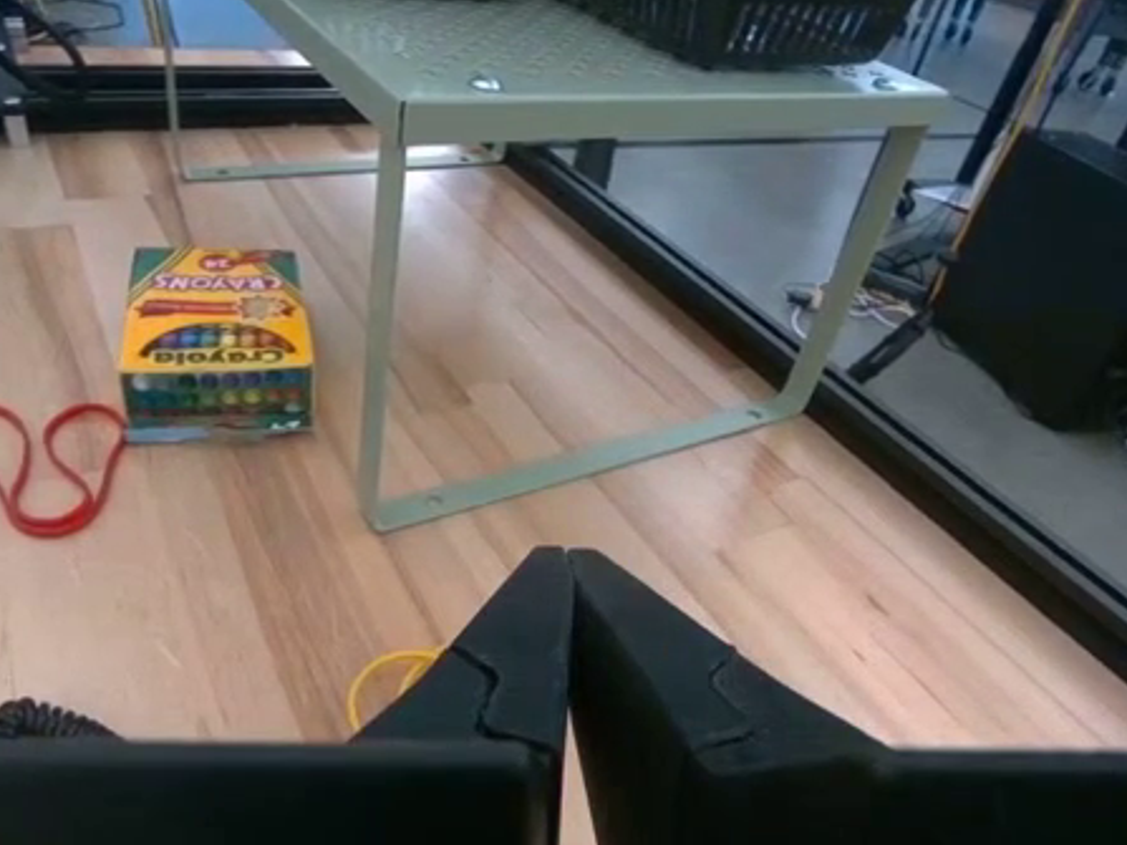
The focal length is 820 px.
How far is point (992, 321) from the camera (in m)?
2.137
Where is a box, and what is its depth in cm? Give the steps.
Position in the image: (218, 356)
Endpoints: (122, 345), (311, 345)
Span in pixels = 311 - 122 = 189 px
Actual span ≈ 7.2 cm
Depth = focal length · actual span / span in pixels = 820 · 7.2 / 189 = 31.2 cm
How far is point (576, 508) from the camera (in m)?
0.326
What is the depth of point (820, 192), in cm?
314.6
